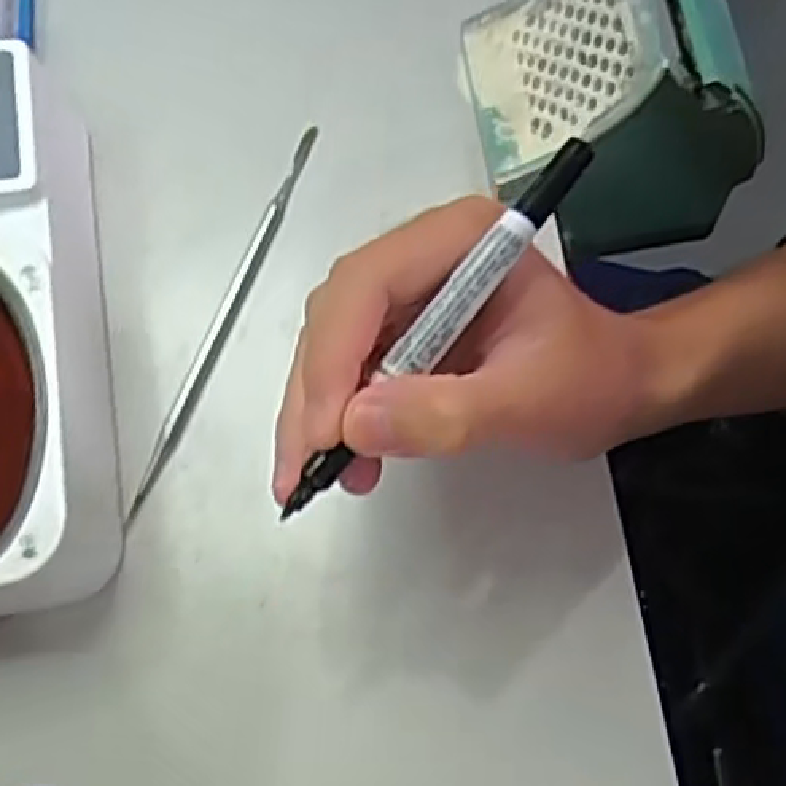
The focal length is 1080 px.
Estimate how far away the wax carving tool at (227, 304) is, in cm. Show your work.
Opposite edges: (317, 127), (127, 524)
True span across the view ≈ 16.6 cm
Apparent span = √((317 - 127)² + (524 - 127)²) = 440 px
Depth = focal length × true span / apparent span = 1080 × 16.6 / 440 = 40.7 cm
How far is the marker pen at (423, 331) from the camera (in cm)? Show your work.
Opposite edges: (588, 141), (282, 518)
True span across the view ≈ 13.4 cm
Apparent span = √((588 - 282)² + (518 - 141)²) = 486 px
Depth = focal length × true span / apparent span = 1080 × 13.4 / 486 = 29.8 cm
